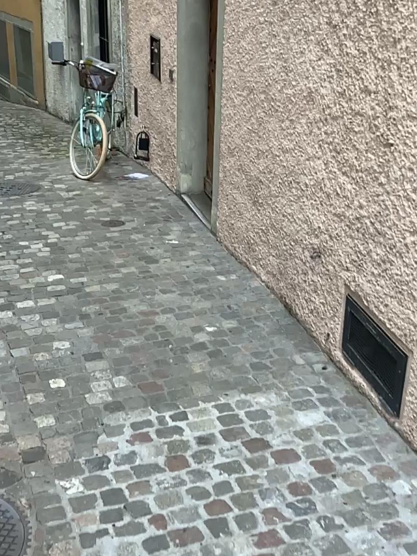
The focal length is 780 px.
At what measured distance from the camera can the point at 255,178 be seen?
15.0 ft

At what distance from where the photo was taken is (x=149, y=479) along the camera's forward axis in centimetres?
275

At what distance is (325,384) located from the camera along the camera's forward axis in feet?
11.2

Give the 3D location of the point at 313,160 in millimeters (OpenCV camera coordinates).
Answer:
(505, -563, 3702)

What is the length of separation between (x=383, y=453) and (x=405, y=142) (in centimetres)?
116

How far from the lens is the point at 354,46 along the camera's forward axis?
3.16 m

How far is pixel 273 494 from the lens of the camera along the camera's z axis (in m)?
2.65

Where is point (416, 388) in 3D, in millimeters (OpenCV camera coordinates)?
(774, 410, 2856)

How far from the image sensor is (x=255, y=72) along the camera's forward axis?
4408mm

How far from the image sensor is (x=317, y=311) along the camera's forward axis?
3753mm

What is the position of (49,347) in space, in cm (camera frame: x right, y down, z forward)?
(-76, 34, 381)

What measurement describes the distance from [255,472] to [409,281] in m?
0.90

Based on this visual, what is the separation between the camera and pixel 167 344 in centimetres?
383

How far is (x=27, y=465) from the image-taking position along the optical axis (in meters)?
2.83

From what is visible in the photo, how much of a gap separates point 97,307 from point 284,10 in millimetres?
1852
